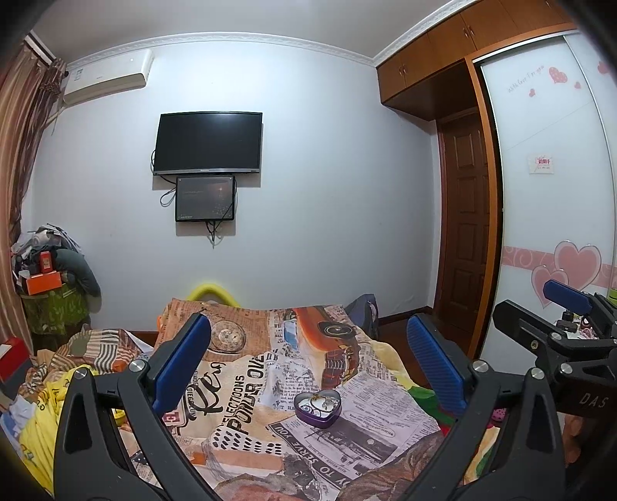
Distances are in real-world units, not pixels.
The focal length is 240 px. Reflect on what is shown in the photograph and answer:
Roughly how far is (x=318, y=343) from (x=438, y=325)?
66.30 inches

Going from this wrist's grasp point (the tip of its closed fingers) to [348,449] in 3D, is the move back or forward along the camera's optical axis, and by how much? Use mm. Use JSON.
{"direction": "forward", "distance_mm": 172}

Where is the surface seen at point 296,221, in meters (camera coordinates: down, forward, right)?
(-0.193, 1.659, -0.092)

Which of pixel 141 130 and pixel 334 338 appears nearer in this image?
pixel 334 338

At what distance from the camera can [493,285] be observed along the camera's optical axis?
989 mm

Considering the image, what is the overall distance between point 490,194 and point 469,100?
3.447ft

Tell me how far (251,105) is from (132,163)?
0.939m

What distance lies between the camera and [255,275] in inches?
63.15

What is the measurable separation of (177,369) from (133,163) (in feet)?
5.694

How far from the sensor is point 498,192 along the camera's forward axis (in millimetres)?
925

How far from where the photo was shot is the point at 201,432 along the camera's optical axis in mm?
316

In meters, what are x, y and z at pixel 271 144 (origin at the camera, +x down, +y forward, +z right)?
(-0.725, 1.532, -0.266)

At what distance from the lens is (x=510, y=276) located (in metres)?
0.906

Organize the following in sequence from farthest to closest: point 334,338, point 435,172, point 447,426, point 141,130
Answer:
point 435,172, point 141,130, point 334,338, point 447,426

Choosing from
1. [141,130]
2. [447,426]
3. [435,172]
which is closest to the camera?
[447,426]

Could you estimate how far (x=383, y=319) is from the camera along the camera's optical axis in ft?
6.696

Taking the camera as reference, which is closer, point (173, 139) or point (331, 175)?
point (173, 139)

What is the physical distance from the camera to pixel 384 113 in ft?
5.909

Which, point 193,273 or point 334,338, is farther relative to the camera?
point 193,273

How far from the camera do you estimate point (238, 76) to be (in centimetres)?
137.1

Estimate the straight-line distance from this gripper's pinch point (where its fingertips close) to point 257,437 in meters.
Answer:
0.368

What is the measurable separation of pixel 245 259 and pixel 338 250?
69.9cm

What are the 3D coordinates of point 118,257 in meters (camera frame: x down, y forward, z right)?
(0.063, 1.246, -1.316)

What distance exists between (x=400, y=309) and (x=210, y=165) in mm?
2007

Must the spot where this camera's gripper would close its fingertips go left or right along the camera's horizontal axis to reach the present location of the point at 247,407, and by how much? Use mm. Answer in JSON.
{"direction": "left", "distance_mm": 126}

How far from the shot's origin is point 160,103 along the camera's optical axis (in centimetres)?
120.8

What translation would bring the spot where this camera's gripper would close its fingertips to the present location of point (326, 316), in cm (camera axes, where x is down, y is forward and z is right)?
(25.4, 85.4, 7.4)
